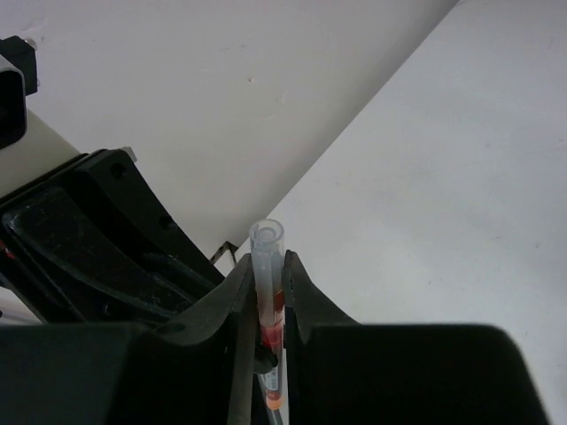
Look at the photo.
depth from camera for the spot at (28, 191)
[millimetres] 139mm.
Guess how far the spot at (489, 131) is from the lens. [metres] 0.394m.
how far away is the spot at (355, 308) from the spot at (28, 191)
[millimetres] 357mm.
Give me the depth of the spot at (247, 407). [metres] 0.095m.
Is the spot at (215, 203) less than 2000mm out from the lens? Yes.
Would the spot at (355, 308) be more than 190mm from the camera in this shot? Yes.
